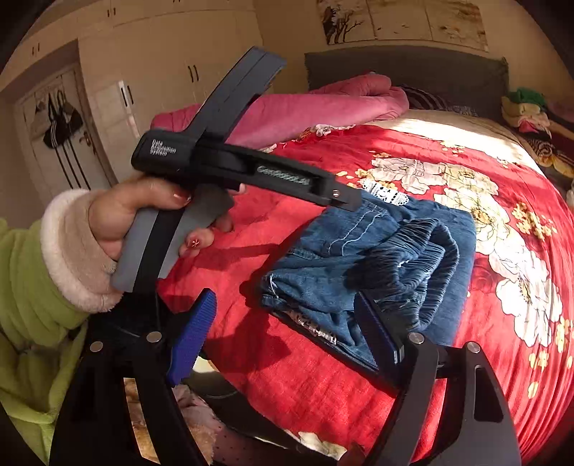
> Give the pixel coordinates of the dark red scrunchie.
This photo doesn't show any dark red scrunchie.
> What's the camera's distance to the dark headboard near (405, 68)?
That's 131.4 cm.
